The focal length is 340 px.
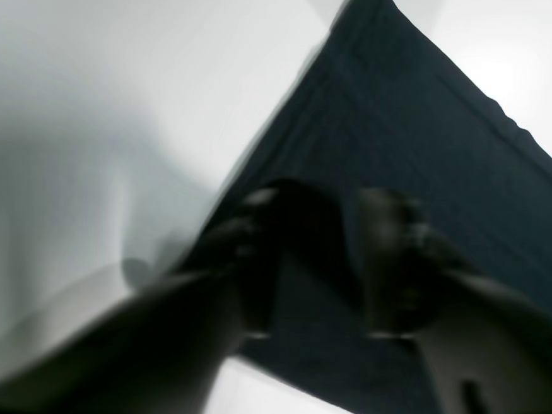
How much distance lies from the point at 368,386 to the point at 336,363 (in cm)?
2.4

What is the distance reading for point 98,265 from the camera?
0.180 metres

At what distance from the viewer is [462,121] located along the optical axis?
30.4 centimetres

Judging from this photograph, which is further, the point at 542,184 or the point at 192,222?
the point at 542,184

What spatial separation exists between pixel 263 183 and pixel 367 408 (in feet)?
0.480

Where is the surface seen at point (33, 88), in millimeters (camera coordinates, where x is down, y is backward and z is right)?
(-63, -203, -127)

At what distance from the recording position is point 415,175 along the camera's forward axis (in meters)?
0.260

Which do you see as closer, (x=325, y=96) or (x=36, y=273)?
(x=36, y=273)

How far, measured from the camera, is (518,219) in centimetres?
28.6

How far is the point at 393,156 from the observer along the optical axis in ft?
0.849

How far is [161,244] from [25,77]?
0.380 ft

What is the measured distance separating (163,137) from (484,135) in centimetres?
28.6

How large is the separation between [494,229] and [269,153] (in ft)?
0.669

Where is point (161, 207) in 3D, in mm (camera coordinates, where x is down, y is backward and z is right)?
(0, -198, -61)

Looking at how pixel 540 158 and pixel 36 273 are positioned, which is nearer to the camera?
pixel 36 273

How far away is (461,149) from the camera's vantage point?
0.290 metres

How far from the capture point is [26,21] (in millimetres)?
216

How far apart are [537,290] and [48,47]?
395 millimetres

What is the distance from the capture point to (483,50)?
36.1cm

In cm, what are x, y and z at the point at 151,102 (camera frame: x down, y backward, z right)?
(-6.2, -21.9, -7.3)

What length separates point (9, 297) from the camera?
16.7 cm
